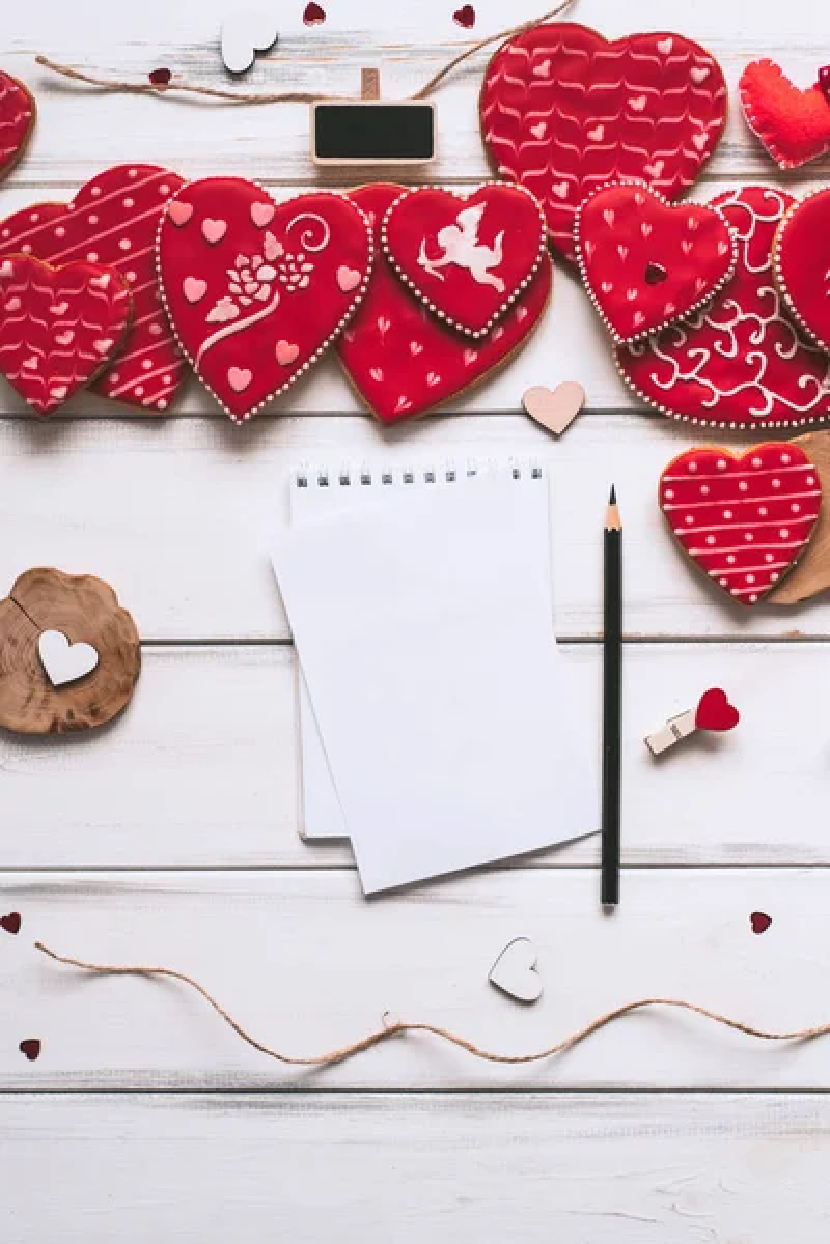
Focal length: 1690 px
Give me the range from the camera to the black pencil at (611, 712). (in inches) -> That's 27.7 inches.
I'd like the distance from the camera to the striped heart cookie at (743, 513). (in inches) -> It's about 27.4 inches away.
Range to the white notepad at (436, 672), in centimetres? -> I'd estimate 70.5 centimetres.
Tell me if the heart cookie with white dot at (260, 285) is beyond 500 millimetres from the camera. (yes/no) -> Yes
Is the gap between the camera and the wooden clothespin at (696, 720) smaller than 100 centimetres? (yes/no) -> Yes
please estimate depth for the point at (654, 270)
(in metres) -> The camera is 0.685 metres from the point at (654, 270).
